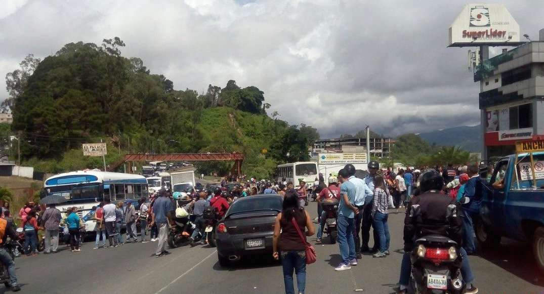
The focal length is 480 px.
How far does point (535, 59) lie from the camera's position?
42.6 m

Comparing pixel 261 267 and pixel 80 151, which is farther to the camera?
pixel 80 151

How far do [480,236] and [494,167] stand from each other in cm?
167

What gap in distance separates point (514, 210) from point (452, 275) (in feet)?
11.0

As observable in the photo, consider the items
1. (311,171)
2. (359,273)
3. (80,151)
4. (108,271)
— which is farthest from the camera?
(80,151)

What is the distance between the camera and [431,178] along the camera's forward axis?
6121 millimetres

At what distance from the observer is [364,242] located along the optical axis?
423 inches

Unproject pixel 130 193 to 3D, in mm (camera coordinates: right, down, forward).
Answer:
(-7554, 2464, 25547)

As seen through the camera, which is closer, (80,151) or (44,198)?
(44,198)

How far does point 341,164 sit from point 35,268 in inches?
1290

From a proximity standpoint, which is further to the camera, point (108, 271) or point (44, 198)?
point (44, 198)

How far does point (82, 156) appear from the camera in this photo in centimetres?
7000

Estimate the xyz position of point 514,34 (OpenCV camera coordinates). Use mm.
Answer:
(26700, -12374, 52594)

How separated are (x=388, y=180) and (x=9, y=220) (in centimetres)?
1339

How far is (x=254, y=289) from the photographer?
8281 mm

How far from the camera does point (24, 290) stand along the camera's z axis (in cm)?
980

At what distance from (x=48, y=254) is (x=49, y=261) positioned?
2.12m

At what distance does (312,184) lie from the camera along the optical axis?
39.5 m

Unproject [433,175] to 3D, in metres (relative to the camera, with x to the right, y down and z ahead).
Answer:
(2.08, 0.37, 6.16)

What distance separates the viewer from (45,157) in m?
72.2

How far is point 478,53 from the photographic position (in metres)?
54.7

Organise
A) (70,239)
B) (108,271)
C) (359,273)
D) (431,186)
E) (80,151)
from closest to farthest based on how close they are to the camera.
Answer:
(431,186)
(359,273)
(108,271)
(70,239)
(80,151)

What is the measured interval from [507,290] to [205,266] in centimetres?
630
